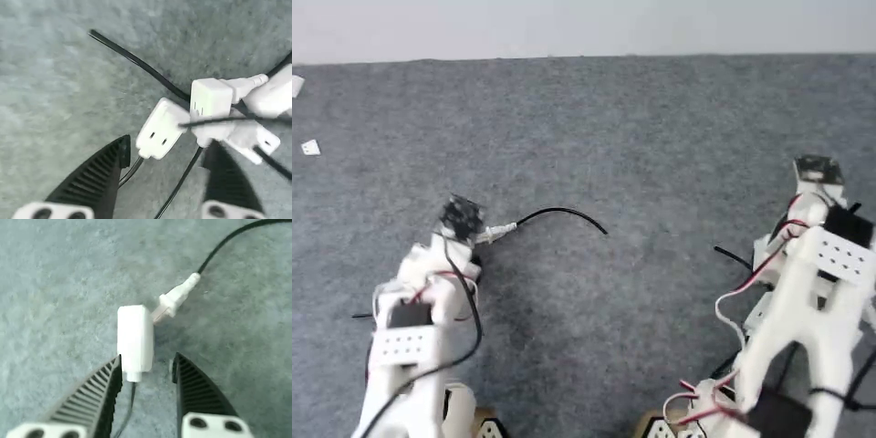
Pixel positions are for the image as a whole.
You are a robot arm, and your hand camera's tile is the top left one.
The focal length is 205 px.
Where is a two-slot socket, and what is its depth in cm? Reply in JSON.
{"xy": [159, 130], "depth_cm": 17.5}
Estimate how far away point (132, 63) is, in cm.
17.4
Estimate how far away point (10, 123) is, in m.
0.191
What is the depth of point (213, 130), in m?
0.160
